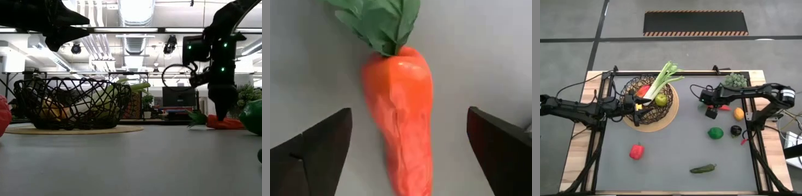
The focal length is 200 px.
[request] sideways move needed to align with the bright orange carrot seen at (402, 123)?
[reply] 0.6 cm left
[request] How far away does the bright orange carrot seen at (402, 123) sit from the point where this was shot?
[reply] 11.8 cm
